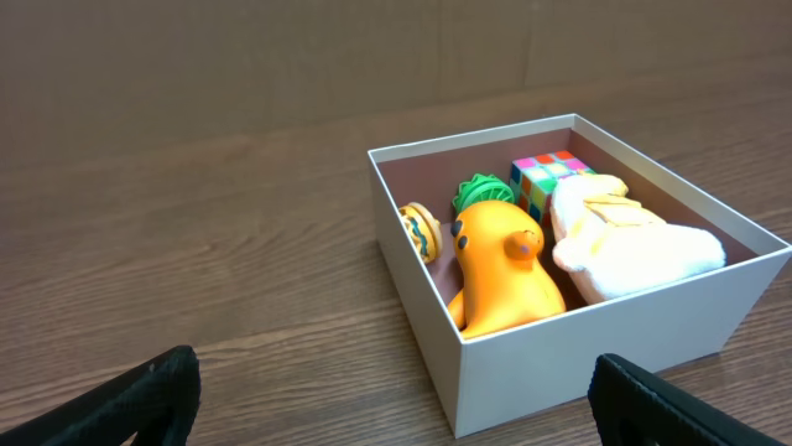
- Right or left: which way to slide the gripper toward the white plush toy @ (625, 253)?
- Right.
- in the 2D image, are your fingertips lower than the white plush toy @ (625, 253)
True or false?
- True.
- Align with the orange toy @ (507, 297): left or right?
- Right.
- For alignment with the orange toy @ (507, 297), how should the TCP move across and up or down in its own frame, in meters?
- Right: 0.06 m and down: 0.07 m.
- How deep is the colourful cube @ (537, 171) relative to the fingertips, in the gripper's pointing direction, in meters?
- Around 0.26 m.
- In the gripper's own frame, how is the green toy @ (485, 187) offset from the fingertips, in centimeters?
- Right: 8 cm, down: 5 cm and forward: 25 cm.
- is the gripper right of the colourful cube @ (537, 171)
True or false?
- False.
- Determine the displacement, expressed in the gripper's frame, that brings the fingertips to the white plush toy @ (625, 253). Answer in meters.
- Right: 0.14 m, down: 0.05 m and forward: 0.14 m.
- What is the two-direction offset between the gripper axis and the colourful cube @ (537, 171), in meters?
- Right: 0.12 m and down: 0.04 m.
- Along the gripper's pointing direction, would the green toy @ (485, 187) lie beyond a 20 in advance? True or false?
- False.
